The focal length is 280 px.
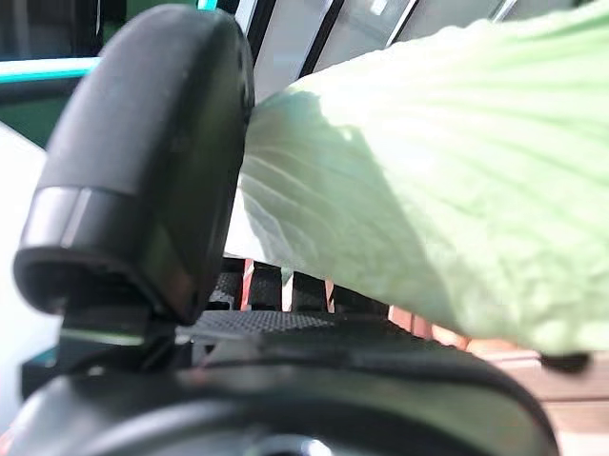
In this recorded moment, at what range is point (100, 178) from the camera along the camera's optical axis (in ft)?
0.138

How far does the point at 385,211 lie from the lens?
3.70 inches

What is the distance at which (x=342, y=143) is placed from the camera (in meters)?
0.095

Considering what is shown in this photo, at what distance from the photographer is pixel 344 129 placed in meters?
0.095

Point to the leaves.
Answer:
(428, 190)

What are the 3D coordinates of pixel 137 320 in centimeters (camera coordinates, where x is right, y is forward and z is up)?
(-2.9, 4.7, -1.6)

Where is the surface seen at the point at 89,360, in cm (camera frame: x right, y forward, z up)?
(-3.5, 4.4, -2.2)

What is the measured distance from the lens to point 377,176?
0.094 m

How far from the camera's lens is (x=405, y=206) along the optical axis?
0.093 metres

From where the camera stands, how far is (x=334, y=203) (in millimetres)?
95

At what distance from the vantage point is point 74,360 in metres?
0.044
